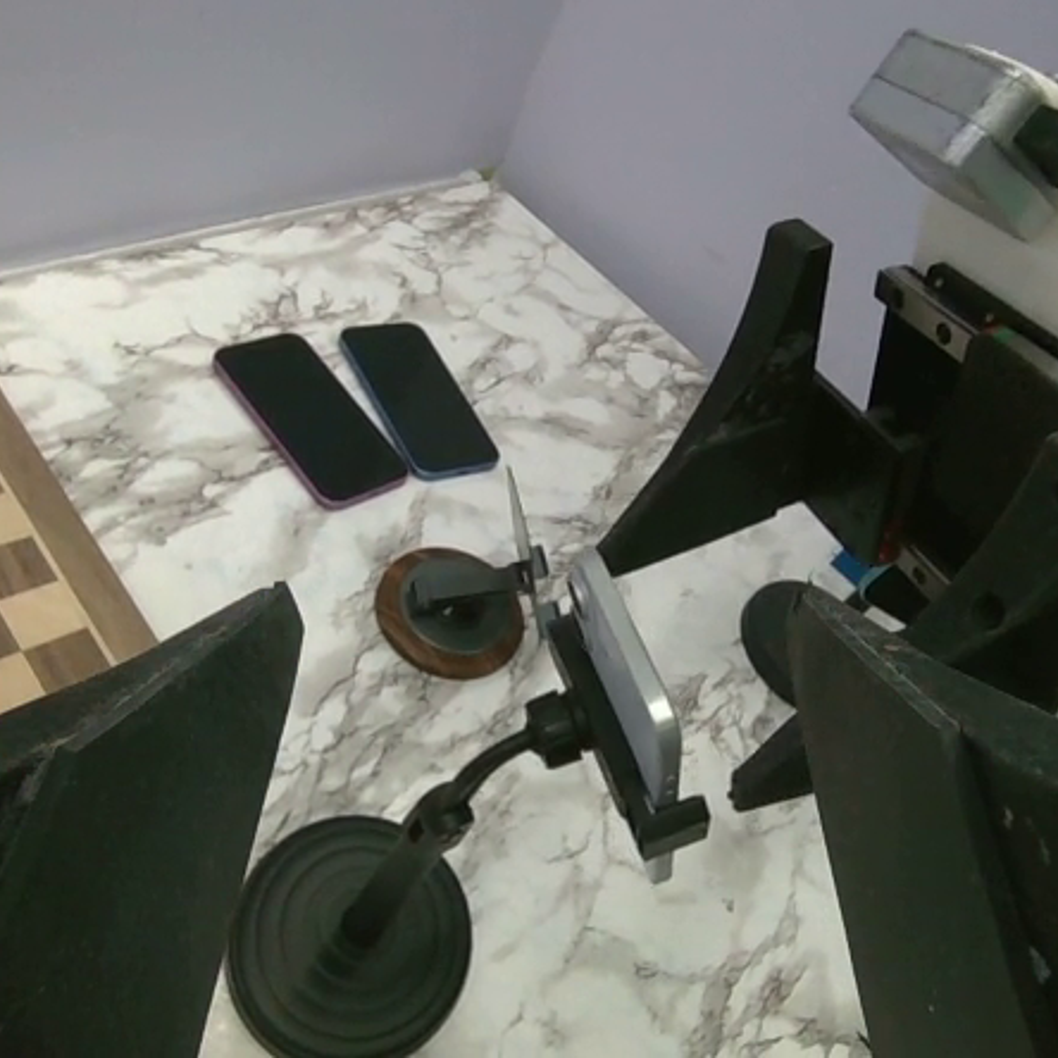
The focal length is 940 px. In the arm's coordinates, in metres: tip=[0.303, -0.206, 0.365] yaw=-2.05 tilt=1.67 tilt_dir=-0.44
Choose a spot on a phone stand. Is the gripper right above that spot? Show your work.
Phone stand: at (349, 951)
Where the gripper would land: below the picture
Gap right in the picture: about 0.032 m
Gap up in the picture: about 0.065 m
Picture right, in the arm's axes = (cos(yaw), sin(yaw)) = (cos(-2.05), sin(-2.05)) = (-0.461, -0.887)
Picture up, in the arm's axes = (-sin(yaw), cos(yaw)) = (0.887, -0.461)
Move = gap right * picture right + gap up * picture up = 0.032 * (-0.461, -0.887) + 0.065 * (0.887, -0.461) = (0.043, -0.058) m
Goal = tip + move = (0.303, -0.206) + (0.043, -0.058) = (0.346, -0.264) m
Length of the move = sqrt(0.043^2 + (-0.058)^2) = 0.072 m
Lined up (within 0.02 m)? 0.072 >= 0.02, so no
